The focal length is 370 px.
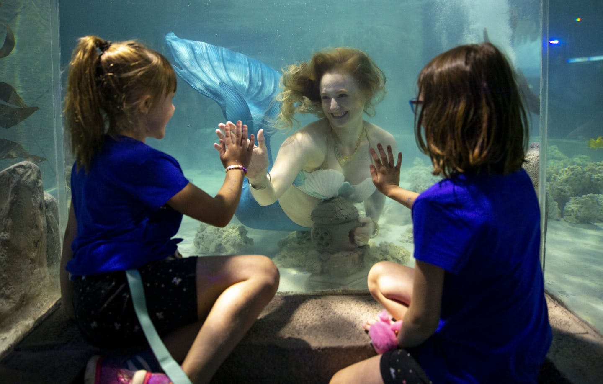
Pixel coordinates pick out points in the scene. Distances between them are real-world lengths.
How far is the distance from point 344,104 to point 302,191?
2.67ft

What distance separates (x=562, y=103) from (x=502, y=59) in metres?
3.00

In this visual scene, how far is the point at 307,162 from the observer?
279 centimetres

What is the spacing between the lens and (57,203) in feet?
7.90

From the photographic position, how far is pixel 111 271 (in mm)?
1277

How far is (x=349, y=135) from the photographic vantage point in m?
2.83

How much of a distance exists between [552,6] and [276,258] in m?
2.79

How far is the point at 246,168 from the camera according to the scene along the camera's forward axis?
59.4 inches

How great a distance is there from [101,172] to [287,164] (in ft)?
4.94

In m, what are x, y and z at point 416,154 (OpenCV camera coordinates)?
(5.18, -1.68, 16.70)

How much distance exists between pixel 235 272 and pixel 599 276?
9.61 ft

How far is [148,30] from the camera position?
1864 centimetres

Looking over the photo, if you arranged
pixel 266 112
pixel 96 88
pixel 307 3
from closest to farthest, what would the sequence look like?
1. pixel 96 88
2. pixel 266 112
3. pixel 307 3

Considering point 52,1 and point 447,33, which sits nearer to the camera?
point 52,1

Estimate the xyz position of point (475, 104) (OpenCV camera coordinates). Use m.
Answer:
(0.49, -0.25, 1.05)

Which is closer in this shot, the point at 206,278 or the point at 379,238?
the point at 206,278

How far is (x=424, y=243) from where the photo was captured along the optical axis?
1.03 meters

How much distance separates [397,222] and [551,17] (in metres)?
2.86

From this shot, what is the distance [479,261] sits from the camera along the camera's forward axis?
1.04 meters

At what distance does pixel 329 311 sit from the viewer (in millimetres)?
1762

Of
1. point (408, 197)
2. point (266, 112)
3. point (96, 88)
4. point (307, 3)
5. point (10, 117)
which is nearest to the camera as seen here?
point (96, 88)

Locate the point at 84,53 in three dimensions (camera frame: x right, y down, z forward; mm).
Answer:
(-729, -465, 1246)

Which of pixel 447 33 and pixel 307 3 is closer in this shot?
pixel 307 3
